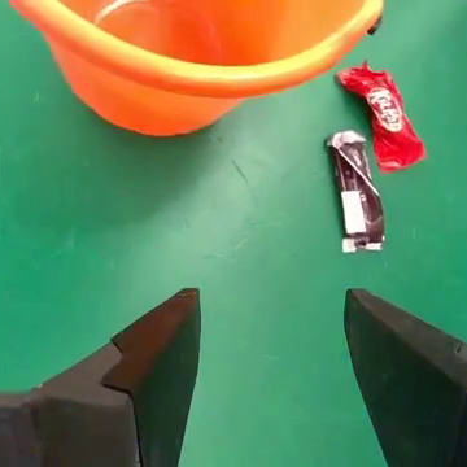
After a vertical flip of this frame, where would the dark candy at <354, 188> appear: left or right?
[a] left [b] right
b
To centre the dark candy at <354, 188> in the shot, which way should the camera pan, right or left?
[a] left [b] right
b
